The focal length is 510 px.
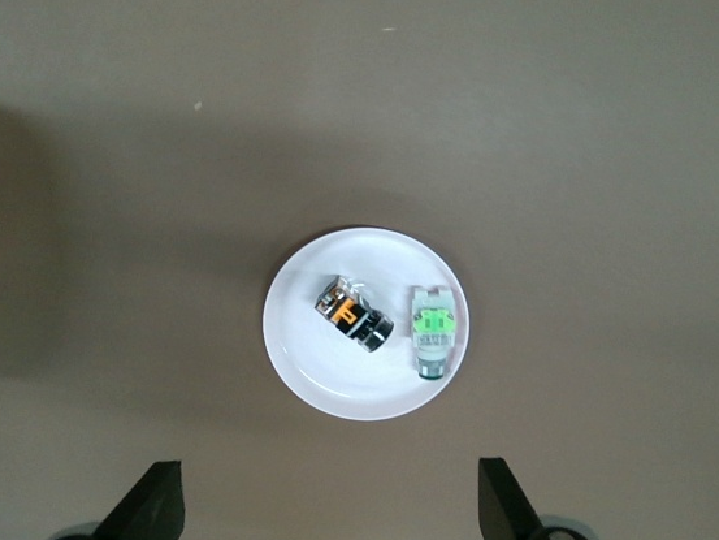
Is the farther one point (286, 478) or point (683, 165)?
point (286, 478)

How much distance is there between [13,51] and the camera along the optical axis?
41.5 centimetres

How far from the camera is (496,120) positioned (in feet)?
1.367

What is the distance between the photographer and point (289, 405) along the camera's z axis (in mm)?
491

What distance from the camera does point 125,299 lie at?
1.535 ft

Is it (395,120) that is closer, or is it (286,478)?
(395,120)

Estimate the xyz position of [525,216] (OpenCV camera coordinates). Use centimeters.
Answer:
(14.4, -4.6, 43.6)

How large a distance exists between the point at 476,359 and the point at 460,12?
0.976ft

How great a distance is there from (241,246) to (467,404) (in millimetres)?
261

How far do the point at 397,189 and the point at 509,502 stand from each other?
33.9 centimetres

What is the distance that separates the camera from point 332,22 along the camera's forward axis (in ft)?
1.318

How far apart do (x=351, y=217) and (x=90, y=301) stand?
25.8 centimetres

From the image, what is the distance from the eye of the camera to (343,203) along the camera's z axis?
438 mm

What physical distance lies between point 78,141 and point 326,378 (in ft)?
0.988

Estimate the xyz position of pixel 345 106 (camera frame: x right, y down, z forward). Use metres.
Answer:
(-0.012, -0.134, 0.418)

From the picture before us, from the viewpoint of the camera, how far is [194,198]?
1.449 feet

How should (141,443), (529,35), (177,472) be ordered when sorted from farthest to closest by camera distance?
(141,443), (529,35), (177,472)

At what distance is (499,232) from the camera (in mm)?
440

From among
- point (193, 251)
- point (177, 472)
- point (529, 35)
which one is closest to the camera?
point (177, 472)

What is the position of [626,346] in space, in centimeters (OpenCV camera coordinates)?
(24.9, 7.2, 46.3)

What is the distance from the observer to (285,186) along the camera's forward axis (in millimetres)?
436

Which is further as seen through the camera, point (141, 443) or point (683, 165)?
point (141, 443)

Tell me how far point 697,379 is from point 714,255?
12.1cm
